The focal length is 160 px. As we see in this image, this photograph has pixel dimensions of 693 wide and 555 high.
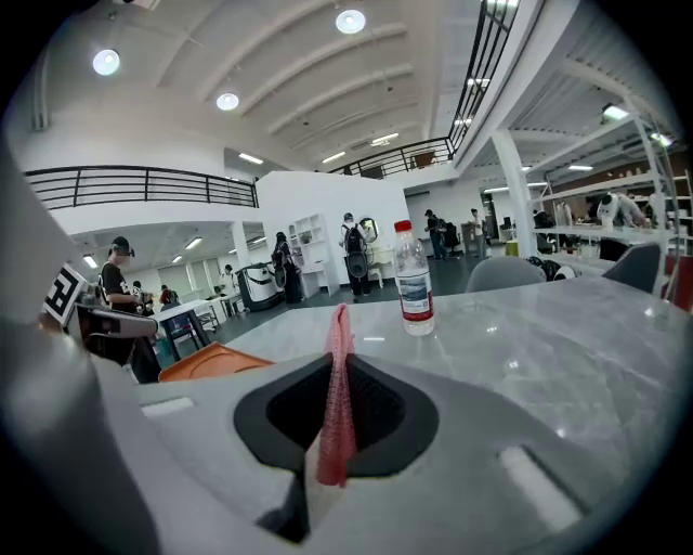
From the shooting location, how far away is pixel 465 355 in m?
0.212

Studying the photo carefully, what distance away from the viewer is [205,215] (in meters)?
3.039

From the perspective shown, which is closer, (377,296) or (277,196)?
(377,296)

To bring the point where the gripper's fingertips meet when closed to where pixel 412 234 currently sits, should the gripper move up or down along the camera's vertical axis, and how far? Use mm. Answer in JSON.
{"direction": "up", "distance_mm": 124}

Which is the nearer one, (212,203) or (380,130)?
(212,203)

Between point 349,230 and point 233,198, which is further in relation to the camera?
point 233,198

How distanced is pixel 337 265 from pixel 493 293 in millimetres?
3575

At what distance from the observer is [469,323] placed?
0.286 meters

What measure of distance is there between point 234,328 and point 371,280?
297.3cm

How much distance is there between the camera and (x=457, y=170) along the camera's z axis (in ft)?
11.429

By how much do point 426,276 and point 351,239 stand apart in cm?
262.1

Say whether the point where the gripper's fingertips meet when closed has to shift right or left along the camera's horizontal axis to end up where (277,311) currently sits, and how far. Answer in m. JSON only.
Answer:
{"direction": "left", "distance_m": 1.307}

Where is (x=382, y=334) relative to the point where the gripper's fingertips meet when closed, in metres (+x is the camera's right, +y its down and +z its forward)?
(0.098, 0.086, 0.243)

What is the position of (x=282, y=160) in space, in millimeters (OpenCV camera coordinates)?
(-2397, -4453, 5616)

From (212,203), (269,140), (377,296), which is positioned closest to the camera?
(377,296)

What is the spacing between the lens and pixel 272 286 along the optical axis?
147.37 inches

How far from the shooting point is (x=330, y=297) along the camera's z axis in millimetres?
3381

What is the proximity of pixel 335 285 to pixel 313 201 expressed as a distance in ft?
6.823

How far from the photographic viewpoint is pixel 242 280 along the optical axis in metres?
3.378

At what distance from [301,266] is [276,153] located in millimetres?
4949

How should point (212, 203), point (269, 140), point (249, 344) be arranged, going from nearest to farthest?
1. point (249, 344)
2. point (212, 203)
3. point (269, 140)

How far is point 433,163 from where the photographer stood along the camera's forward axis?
386.1 cm

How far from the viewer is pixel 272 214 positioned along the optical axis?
13.841 feet

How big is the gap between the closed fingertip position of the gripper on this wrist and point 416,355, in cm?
21.9

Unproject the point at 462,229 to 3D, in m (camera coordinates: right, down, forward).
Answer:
(3.893, -1.390, 4.507)

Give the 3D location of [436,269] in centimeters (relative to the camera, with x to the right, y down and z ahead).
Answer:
(228.9, -7.3, 364.2)

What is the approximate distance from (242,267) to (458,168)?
628.4cm
